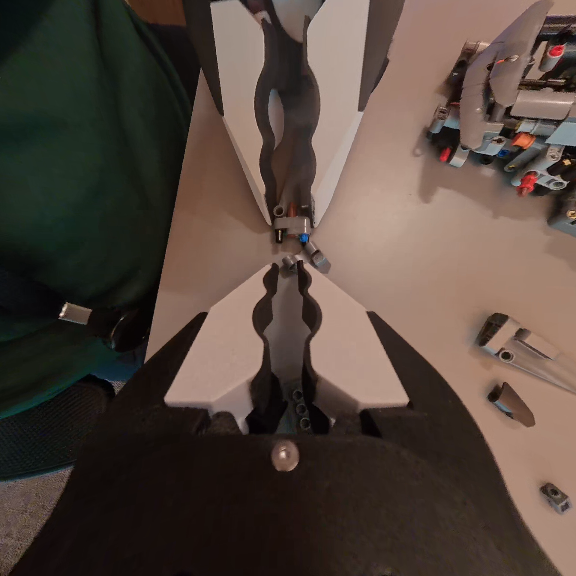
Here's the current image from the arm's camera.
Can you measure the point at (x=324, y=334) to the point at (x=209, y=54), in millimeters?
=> 141mm
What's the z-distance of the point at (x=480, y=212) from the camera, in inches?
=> 6.4in
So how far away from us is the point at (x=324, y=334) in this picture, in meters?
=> 0.084m
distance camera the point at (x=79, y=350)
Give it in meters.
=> 0.147m
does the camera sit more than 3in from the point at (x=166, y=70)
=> yes
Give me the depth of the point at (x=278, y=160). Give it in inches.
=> 6.9in
